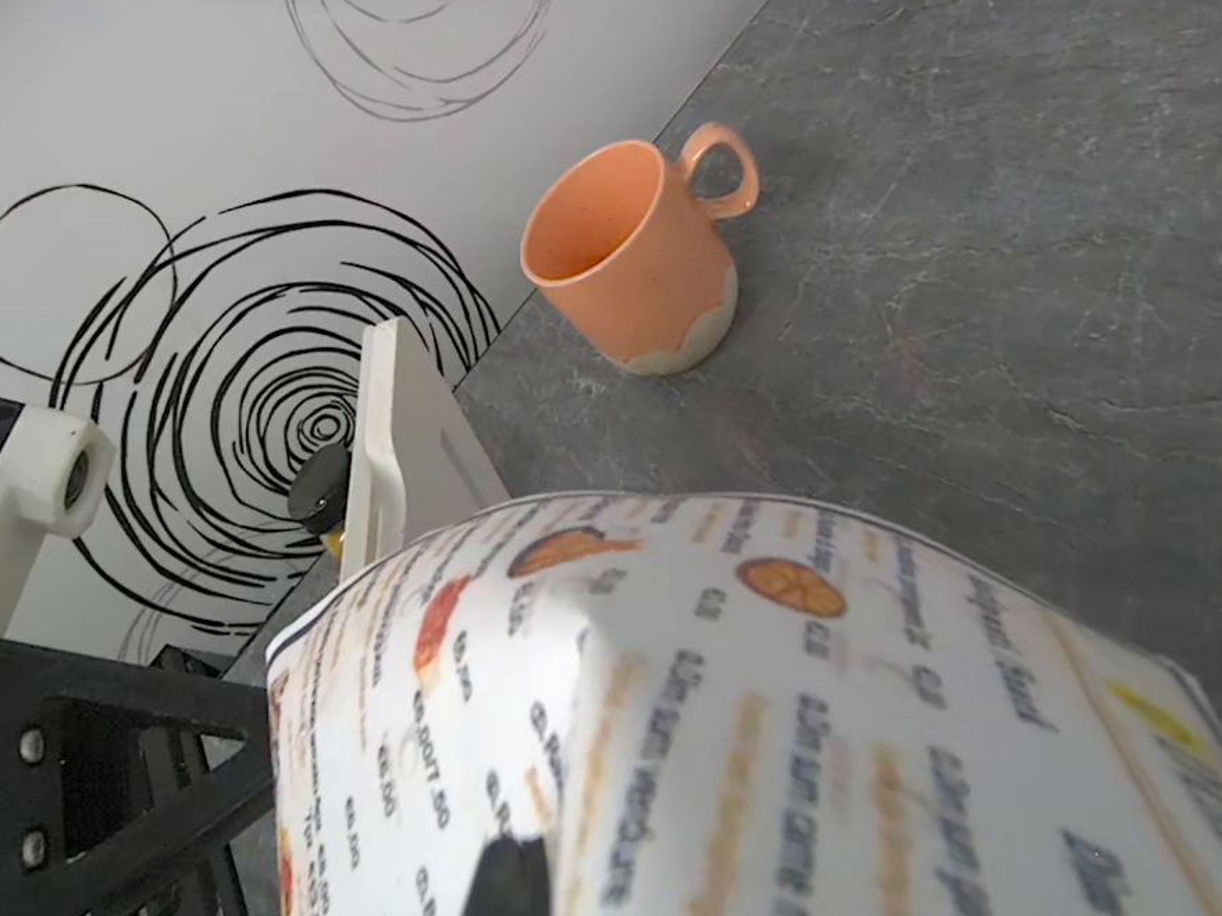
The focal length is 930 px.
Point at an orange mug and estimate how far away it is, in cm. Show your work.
Location: (631, 267)
Edge pixels: (584, 158), (735, 309)
Apparent size = √((735 - 584)² + (309 - 158)²) = 214 px
Real size ≈ 11.2 cm
Depth = focal length × real size / apparent size = 930 × 11.2 / 214 = 48.7 cm
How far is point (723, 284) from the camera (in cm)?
48.5
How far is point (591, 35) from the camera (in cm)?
68.2
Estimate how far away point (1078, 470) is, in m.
0.35
